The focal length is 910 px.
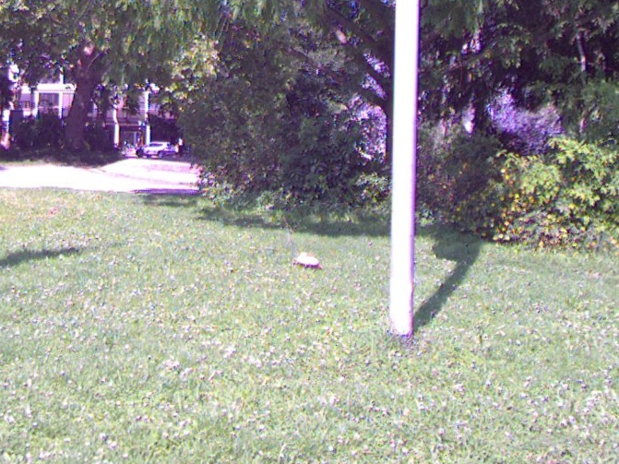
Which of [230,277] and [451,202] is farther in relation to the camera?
[451,202]

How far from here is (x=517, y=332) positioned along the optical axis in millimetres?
6801

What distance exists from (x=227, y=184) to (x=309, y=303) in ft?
30.1

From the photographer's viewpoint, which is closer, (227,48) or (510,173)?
(510,173)

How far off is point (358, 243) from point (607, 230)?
320 centimetres

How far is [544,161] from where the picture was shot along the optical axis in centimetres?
1220

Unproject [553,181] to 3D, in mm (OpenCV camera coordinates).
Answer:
(2935, -636, 12196)

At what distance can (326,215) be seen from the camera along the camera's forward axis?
13.6m

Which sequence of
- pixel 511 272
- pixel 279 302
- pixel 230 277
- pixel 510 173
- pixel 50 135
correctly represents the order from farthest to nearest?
pixel 50 135 → pixel 510 173 → pixel 511 272 → pixel 230 277 → pixel 279 302

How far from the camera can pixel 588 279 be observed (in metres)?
9.73

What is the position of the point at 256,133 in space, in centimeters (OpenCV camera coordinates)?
(-93, -167, 1609)

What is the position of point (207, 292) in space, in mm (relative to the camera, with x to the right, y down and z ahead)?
(-812, 467, 7226)

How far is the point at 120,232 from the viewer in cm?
1049

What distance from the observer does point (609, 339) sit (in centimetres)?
685

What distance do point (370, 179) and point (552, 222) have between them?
9.81ft

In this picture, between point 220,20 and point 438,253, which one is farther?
point 220,20

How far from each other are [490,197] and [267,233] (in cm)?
296

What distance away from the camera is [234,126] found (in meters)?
16.4

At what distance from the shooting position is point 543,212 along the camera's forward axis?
483 inches

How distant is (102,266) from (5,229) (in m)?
2.88

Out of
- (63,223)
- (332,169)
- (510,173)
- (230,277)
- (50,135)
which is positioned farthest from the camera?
(50,135)

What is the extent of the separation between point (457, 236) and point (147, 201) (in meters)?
5.61

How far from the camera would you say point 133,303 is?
22.1 ft
